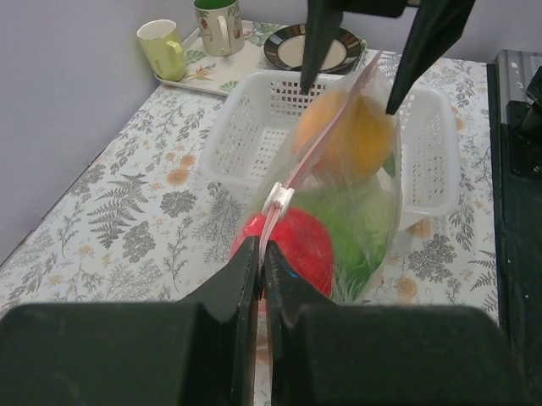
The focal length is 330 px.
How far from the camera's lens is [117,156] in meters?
0.64

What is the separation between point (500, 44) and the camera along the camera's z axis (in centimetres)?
74.5

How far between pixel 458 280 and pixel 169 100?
65.0 cm

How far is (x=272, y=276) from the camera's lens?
0.320 feet

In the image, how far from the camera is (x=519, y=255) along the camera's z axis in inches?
18.42

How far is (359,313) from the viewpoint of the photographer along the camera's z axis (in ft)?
0.11

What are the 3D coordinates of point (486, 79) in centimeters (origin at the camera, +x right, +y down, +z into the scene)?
(47.7, -27.3, 70.5)

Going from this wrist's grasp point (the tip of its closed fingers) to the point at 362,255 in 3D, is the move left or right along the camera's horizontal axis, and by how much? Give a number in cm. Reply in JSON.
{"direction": "right", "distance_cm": 7.0}

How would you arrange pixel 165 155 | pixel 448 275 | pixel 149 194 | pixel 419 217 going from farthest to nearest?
1. pixel 165 155
2. pixel 149 194
3. pixel 448 275
4. pixel 419 217

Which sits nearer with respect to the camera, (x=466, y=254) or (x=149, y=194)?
(x=466, y=254)

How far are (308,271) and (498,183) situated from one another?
0.53m

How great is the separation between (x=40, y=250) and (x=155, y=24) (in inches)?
19.99

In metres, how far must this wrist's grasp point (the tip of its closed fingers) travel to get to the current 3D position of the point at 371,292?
0.35

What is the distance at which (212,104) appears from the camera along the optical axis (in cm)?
71.4

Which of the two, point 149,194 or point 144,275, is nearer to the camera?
point 144,275

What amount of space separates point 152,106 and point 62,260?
37.5 centimetres

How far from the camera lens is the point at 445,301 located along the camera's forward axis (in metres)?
0.44

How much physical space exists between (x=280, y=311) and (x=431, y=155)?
0.51 m

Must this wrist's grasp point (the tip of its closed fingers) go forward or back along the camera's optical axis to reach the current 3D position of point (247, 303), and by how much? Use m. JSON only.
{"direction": "back", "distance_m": 0.071}

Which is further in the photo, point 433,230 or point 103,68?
point 103,68

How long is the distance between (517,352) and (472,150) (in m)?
0.34

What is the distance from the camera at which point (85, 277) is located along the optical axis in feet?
1.63

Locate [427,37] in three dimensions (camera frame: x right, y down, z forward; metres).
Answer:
(0.078, -0.080, 0.156)

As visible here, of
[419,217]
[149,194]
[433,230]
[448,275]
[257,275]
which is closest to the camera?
[257,275]

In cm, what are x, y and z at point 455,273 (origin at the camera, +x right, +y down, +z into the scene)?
(26.6, 9.4, 45.9)

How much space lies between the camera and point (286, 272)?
0.327ft

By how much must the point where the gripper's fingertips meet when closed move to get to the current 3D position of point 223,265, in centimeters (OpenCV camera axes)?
(-6.0, 6.9, 34.2)
